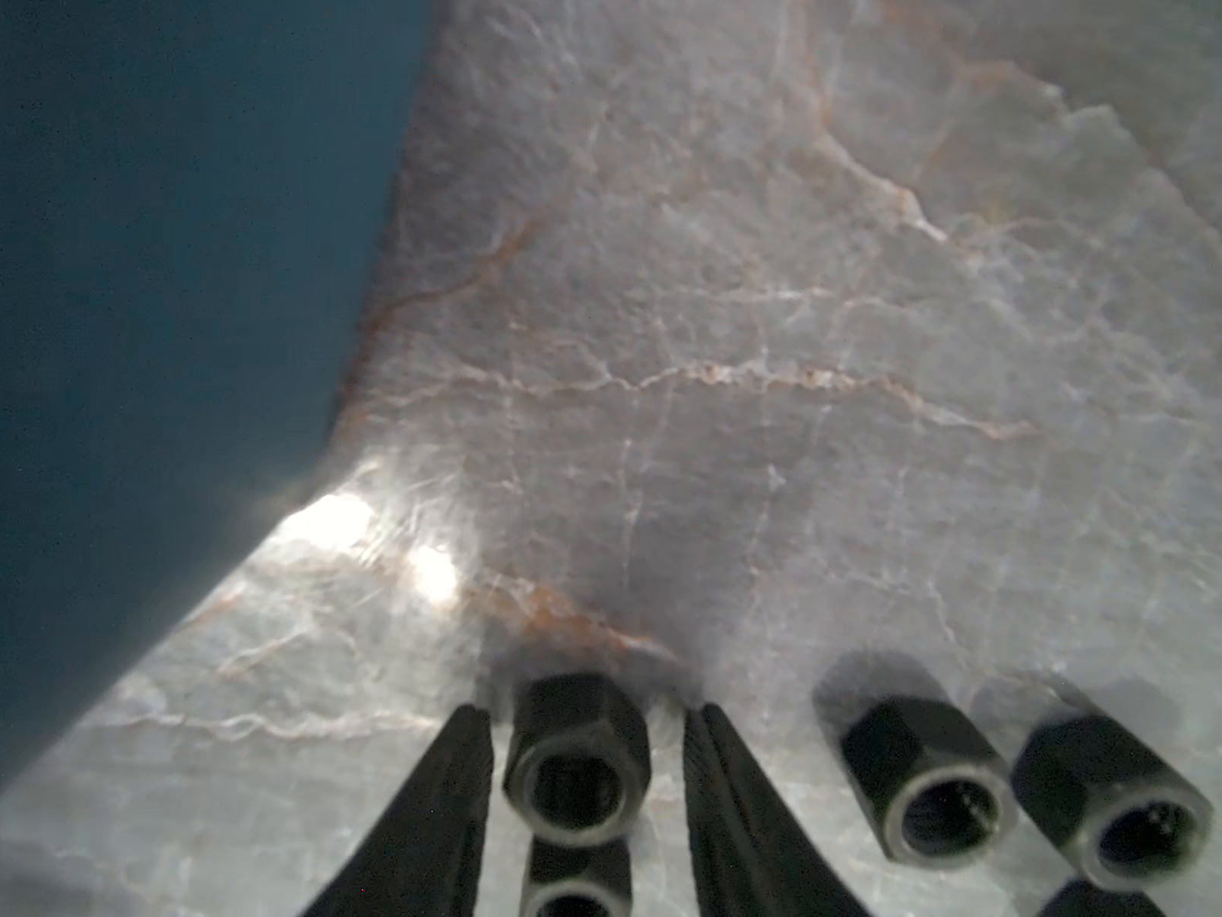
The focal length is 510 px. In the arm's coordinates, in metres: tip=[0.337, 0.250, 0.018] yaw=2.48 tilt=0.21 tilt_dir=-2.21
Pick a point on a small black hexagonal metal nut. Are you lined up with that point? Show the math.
Small black hexagonal metal nut: at (576, 781)
Where the gripper would land: (583, 741)
Offset right in the image ≈ -0.002 m
Offset up in the image ≈ -0.004 m
Image right, in the arm's axes = (cos(yaw), sin(yaw)) = (cos(2.48), sin(2.48)) = (-0.789, 0.614)
Image up, in the arm's axes = (-sin(yaw), cos(yaw)) = (-0.614, -0.789)
Move = offset right × image right + offset up × image up = -0.002 × (-0.789, 0.614) + (-0.004) × (-0.614, -0.789) = (0.004, 0.002) m
Goal = tip + move = (0.337, 0.250) + (0.004, 0.002) = (0.341, 0.252) m
Length of the move = √(0.004² + 0.002²) = 0.004 m
Lined up (within 0.02 m)? 0.004 < 0.02, so yes
